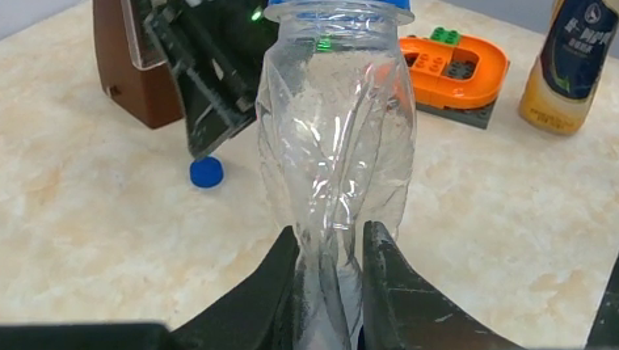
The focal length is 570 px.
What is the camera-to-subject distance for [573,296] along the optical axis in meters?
0.44

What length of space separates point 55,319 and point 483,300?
0.32m

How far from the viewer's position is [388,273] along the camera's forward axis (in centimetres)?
10.7

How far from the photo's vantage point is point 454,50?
2.104 feet

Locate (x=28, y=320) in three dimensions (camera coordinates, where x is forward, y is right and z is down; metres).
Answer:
(0.426, -0.206, 0.107)

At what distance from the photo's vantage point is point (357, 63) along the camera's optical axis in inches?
4.47

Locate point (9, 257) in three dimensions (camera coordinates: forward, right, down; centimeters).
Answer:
(46.3, -23.9, 6.6)

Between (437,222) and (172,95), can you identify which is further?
(172,95)

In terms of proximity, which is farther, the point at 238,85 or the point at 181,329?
the point at 238,85

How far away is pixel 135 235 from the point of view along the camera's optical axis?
0.48 metres

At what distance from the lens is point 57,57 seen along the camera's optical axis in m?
0.67

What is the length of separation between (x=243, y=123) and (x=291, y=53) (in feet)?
1.00

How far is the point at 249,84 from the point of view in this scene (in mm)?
390

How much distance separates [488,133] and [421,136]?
7.1cm

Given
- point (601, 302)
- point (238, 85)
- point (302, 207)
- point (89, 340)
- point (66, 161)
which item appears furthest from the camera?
point (66, 161)

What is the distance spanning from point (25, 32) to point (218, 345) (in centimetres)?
74.2

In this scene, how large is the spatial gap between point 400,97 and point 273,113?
0.089ft

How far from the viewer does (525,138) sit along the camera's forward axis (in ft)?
1.88

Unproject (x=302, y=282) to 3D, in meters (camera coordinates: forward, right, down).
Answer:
(0.108, -0.001, 0.020)

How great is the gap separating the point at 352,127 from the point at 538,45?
66.9 cm

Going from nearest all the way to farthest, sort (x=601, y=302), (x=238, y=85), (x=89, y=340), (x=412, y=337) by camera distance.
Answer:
(x=89, y=340)
(x=412, y=337)
(x=238, y=85)
(x=601, y=302)

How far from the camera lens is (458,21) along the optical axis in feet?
2.43

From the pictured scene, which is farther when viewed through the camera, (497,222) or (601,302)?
(497,222)
